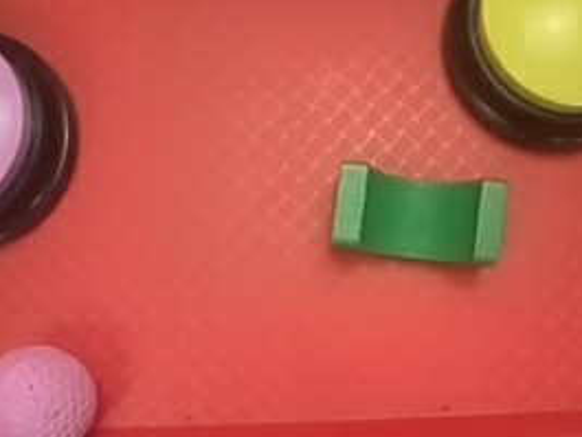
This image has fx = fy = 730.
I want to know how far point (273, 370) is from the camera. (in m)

0.283

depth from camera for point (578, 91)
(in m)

0.258

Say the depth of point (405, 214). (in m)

0.276

